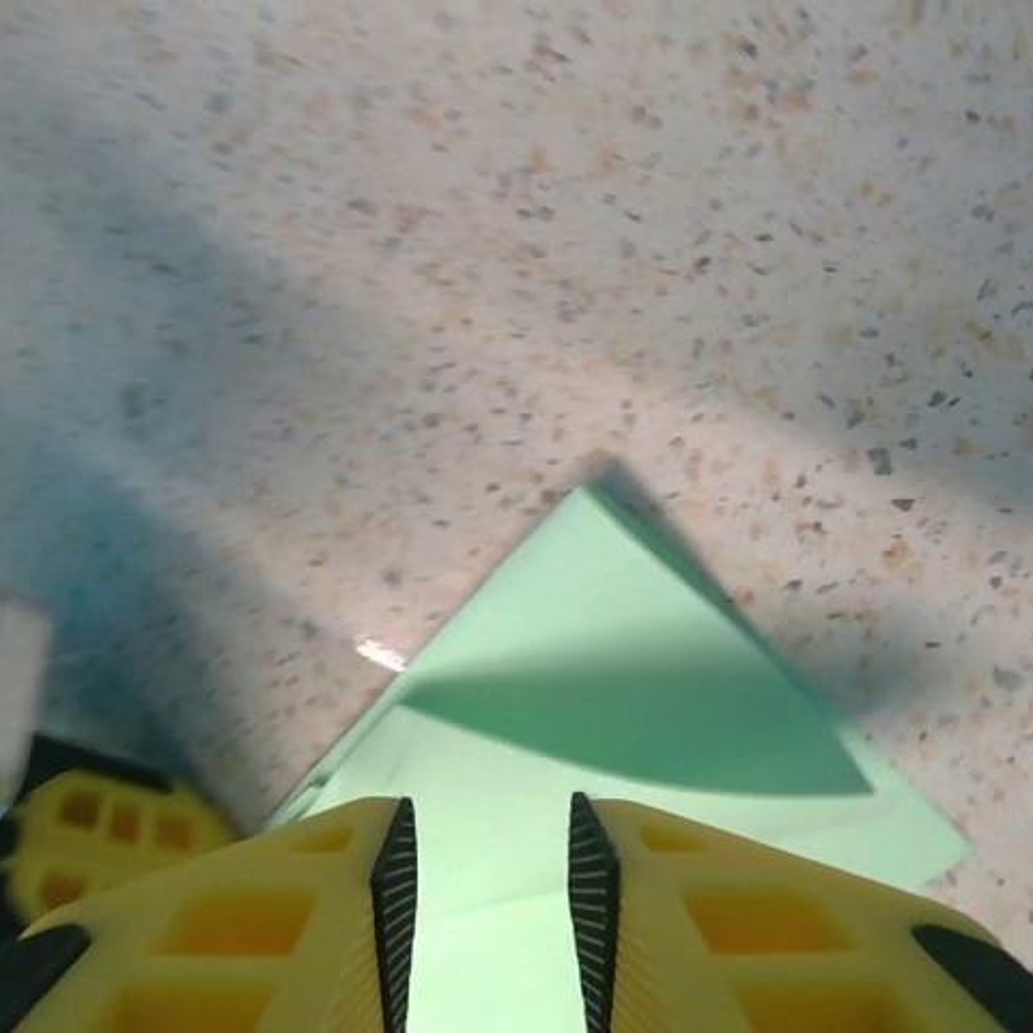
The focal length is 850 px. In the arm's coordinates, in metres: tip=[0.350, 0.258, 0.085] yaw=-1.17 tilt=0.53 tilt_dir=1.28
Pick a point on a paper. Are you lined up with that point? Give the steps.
Paper: pixel (595, 672)
Going straight down, the gripper lands at: (653, 660)
Error right in the image: about -0.011 m
Error up in the image: about -0.004 m
Image right, in the arm's axes = (cos(yaw), sin(yaw)) = (cos(-1.17), sin(-1.17)) = (0.390, -0.921)
Image up, in the arm's axes = (-sin(yaw), cos(yaw)) = (0.921, 0.390)
Move = error right * image right + error up * image up = -0.011 * (0.390, -0.921) + (-0.004) * (0.921, 0.390) = (-0.008, 0.009) m
Goal = tip + move = (0.350, 0.258) + (-0.008, 0.009) = (0.342, 0.267) m
Distance to move = sqrt((-0.008)^2 + 0.009^2) = 0.012 m
Lined up (within 0.02 m)? 0.012 < 0.02, so yes
